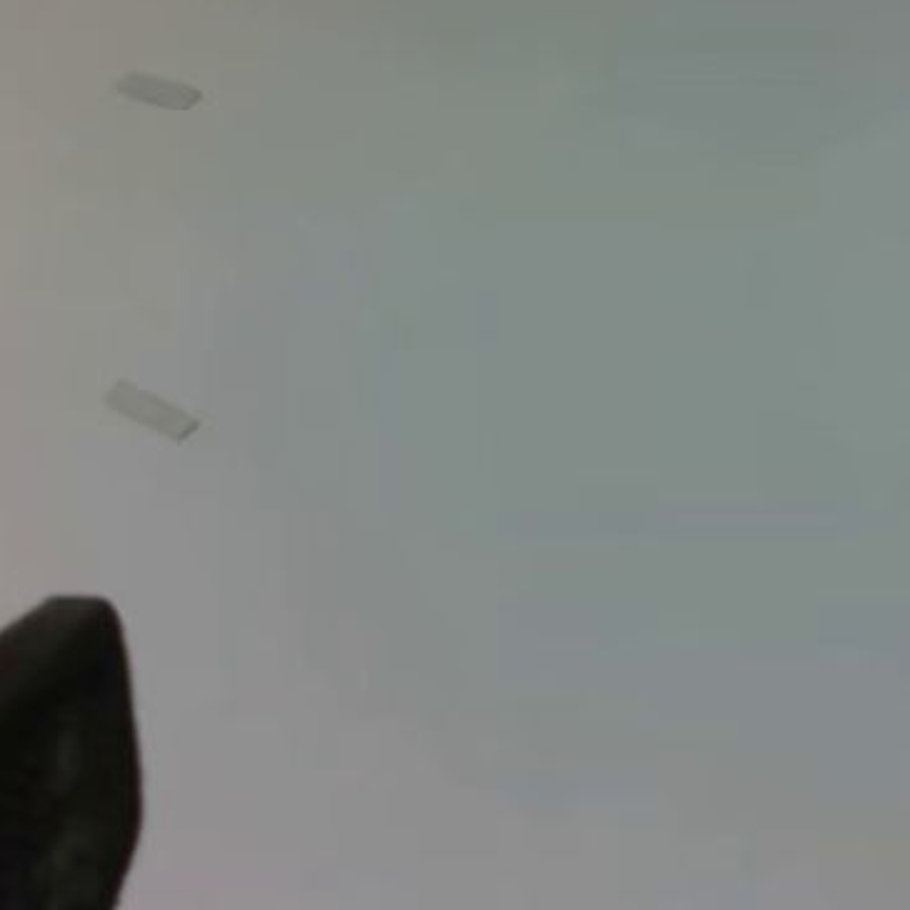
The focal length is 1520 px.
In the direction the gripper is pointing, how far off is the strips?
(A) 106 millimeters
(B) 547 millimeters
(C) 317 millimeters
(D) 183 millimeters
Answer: (C)
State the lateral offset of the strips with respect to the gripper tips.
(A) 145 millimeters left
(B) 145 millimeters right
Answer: (A)
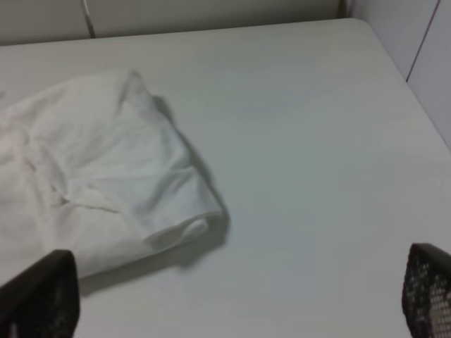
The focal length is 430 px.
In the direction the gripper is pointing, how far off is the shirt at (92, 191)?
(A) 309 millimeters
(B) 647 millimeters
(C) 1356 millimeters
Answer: (A)
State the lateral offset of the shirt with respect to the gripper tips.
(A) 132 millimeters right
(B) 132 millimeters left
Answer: (B)
